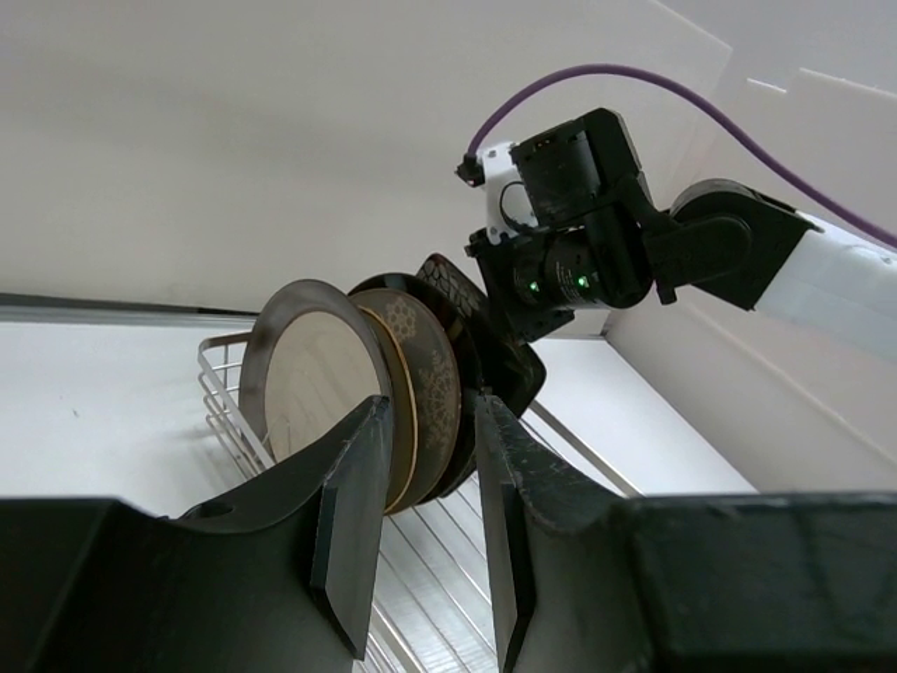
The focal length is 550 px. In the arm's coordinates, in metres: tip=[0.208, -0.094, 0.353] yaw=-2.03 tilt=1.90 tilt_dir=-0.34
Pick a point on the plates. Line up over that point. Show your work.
Plates: at (314, 372)
Where the gripper would land: below the image
Error right in the image ~ -0.052 m
Error up in the image ~ 0.271 m
Image right, in the arm's axes = (cos(yaw), sin(yaw)) = (cos(-2.03), sin(-2.03)) = (-0.443, -0.896)
Image up, in the arm's axes = (-sin(yaw), cos(yaw)) = (0.896, -0.443)
Move = error right * image right + error up * image up = -0.052 * (-0.443, -0.896) + 0.271 * (0.896, -0.443) = (0.266, -0.073) m
Target = tip + move = (0.208, -0.094) + (0.266, -0.073) = (0.474, -0.167) m
Length of the move = sqrt(0.266**2 + (-0.073)**2) = 0.276 m
Lined up already (within 0.02 m)? 0.276 >= 0.02, so no
